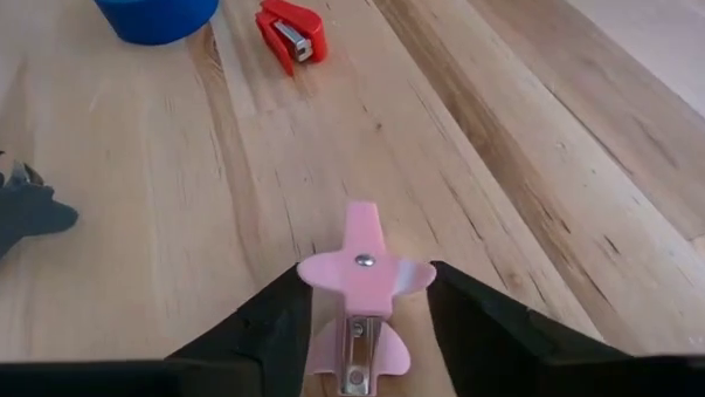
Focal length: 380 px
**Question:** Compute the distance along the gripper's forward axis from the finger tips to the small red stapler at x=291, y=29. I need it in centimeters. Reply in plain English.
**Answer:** It's 10.4 centimetres.

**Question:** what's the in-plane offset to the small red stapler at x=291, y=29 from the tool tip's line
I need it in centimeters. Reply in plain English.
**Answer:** Just 3.3 centimetres to the left and 7.4 centimetres up.

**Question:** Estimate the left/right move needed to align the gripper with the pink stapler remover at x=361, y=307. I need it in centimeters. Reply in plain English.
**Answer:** 0.5 centimetres to the left to line up with the pink stapler remover at x=361, y=307.

